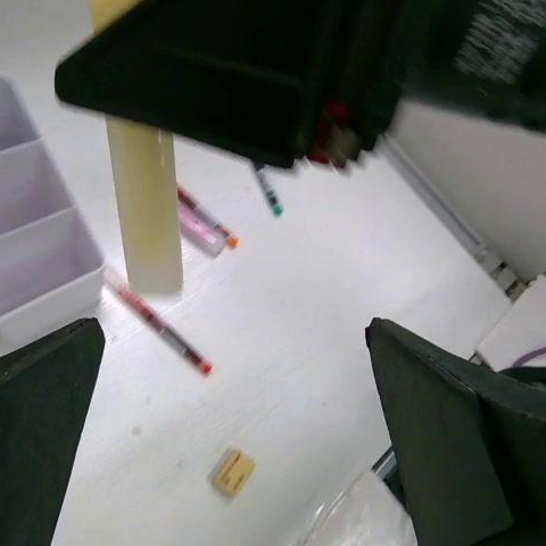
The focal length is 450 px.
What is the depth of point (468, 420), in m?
0.08
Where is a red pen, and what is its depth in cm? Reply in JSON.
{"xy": [158, 325], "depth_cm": 41.4}
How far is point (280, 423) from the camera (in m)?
0.41
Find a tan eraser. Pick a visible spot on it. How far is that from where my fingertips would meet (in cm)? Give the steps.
Where the fingertips would meet: at (234, 328), depth ≈ 14.9 cm
Tan eraser: at (234, 471), depth ≈ 37.2 cm
Forward = object depth - fingertip depth = 37.2 - 14.9 = 22.3 cm
Right of the fingertips ≈ -0.9 cm
Down from the fingertips ≈ 14.5 cm
Straight-line distance = √(forward² + right² + down²) = √(22.3² + (-0.9)² + 14.5²) = 26.6 cm
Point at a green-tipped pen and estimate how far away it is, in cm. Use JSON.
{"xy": [269, 192], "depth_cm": 52.4}
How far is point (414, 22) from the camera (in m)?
0.11
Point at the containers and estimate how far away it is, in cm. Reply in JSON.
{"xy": [22, 269], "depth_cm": 36.5}
